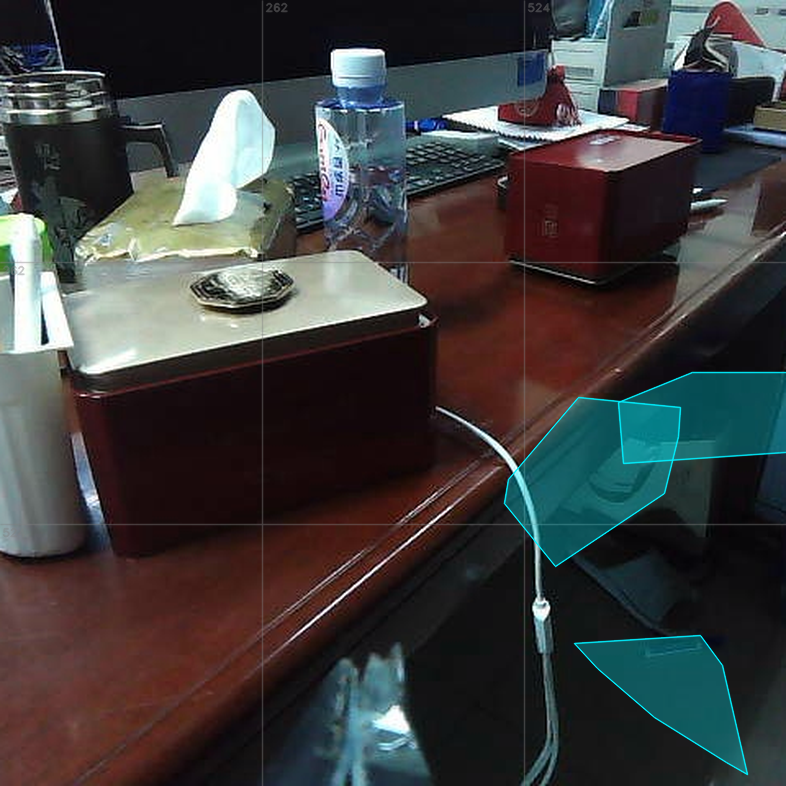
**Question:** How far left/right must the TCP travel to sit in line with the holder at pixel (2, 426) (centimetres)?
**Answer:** left: 15.8

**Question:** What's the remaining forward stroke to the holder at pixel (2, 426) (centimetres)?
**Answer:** 17.5

